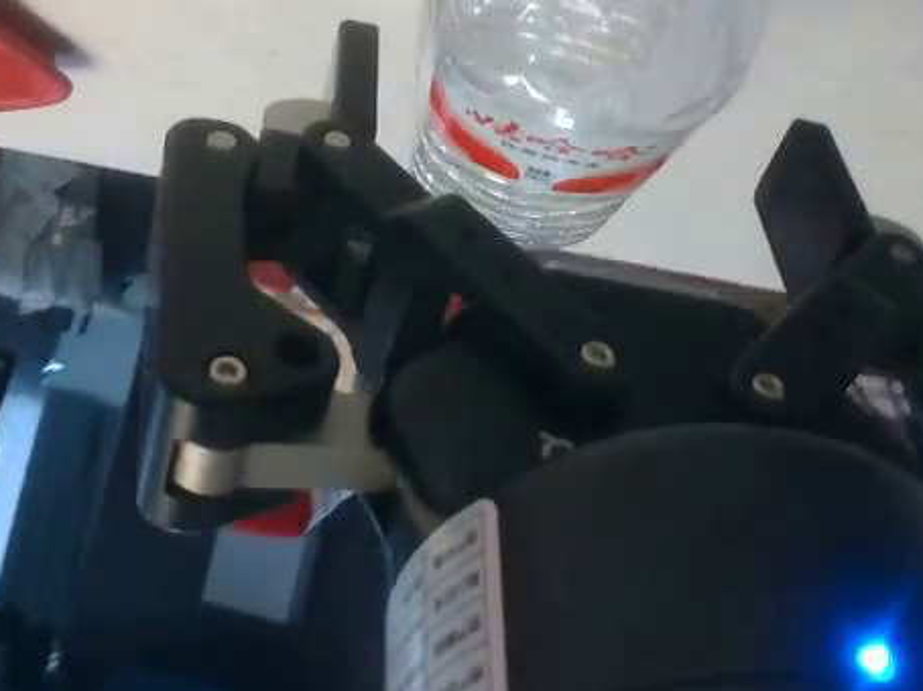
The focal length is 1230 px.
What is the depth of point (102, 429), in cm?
498.2
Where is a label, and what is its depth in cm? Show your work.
Position in the image: (554, 161)
Opposite edges: (433, 117), (652, 174)
Span in the image = sqrt((652 - 433)^2 + (174 - 117)^2) = 226 px
Actual span: about 4.8 cm
Distance from the camera = focal length * actual span / span in the image = 1230 * 4.8 / 226 = 26.1 cm
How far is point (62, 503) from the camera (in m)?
4.912
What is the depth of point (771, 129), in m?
0.406
